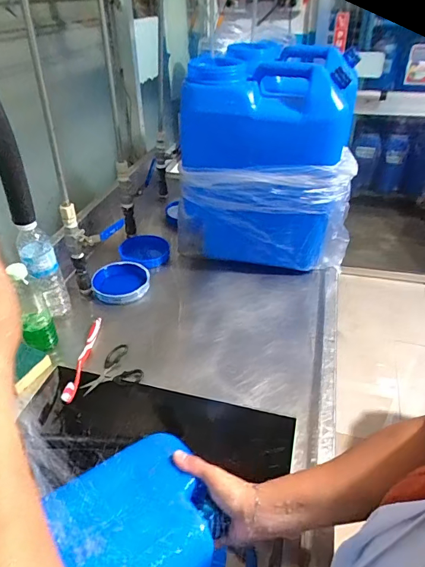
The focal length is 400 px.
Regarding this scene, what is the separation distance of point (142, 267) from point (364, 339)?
1.49 m

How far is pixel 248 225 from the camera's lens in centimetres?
88.0

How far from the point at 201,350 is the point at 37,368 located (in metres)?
0.29

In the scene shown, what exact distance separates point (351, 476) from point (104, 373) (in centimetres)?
43.5

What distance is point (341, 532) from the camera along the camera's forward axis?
0.44 metres

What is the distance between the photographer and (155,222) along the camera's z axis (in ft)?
3.75

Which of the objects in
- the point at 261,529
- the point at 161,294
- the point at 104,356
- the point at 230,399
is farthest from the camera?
the point at 161,294

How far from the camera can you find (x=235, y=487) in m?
0.48

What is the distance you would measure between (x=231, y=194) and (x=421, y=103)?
5.977 feet

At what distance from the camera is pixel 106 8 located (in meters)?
1.17

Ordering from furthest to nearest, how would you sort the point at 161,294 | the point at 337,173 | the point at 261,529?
the point at 161,294 → the point at 337,173 → the point at 261,529

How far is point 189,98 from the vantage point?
31.35 inches

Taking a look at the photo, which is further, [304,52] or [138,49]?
[138,49]

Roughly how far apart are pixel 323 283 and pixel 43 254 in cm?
59.5

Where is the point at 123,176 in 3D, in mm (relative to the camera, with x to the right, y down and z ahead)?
(-216, -258, 975)

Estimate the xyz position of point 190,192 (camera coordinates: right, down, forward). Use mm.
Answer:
(-47, -197, 871)

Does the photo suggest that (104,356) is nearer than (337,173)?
Yes

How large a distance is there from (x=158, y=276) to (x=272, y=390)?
1.294 ft

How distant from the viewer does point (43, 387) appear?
70.2 centimetres

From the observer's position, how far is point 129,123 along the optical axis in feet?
4.09

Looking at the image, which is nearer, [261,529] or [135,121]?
[261,529]

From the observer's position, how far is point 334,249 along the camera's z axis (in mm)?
935

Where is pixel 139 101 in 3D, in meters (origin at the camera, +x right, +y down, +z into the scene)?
(-0.231, -0.574, 1.272)
